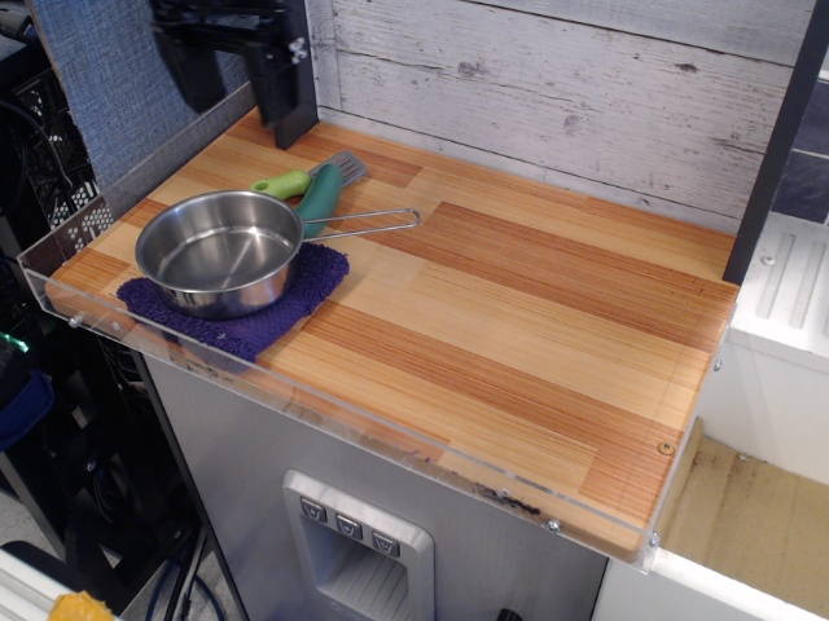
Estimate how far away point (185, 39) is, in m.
0.436
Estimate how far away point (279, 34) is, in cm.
40.1
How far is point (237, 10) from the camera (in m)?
0.396
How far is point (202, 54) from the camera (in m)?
0.453
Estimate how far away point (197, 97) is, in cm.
45.7
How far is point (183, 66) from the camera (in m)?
0.442
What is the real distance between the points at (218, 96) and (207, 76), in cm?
1.4
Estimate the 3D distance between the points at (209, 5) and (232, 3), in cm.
1.2
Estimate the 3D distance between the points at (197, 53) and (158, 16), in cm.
2.8
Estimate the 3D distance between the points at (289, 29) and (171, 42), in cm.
7.5
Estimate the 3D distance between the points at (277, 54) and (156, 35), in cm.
7.8
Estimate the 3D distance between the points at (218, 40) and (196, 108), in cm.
5.0
